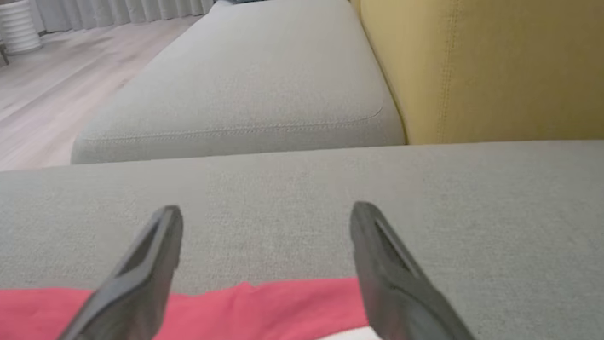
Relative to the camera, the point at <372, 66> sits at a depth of 33.0 in.
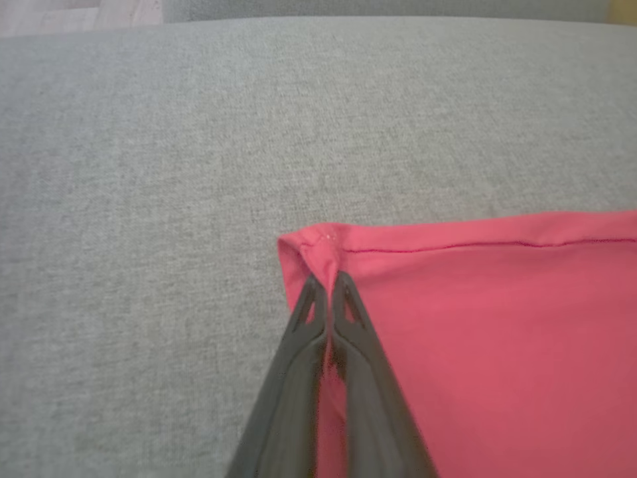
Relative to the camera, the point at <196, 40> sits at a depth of 7.2 in.
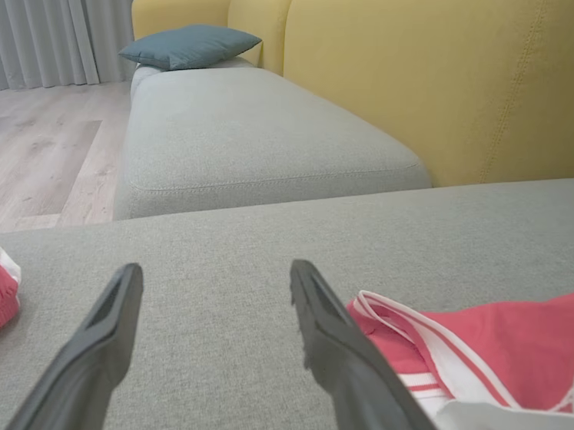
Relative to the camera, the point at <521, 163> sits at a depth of 27.2 in.
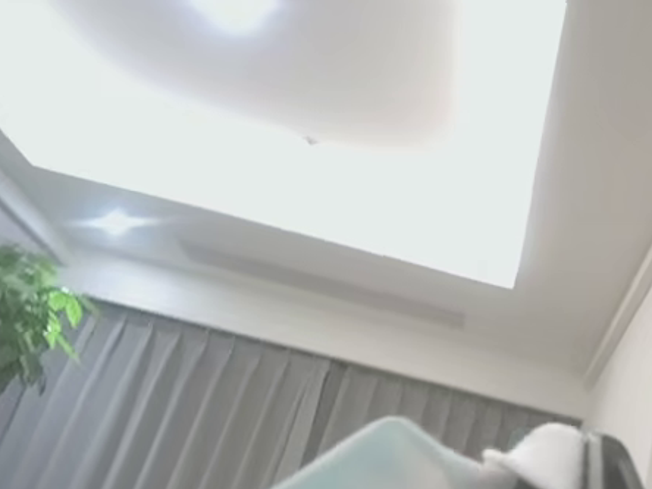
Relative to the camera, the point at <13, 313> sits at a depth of 146.0 in.
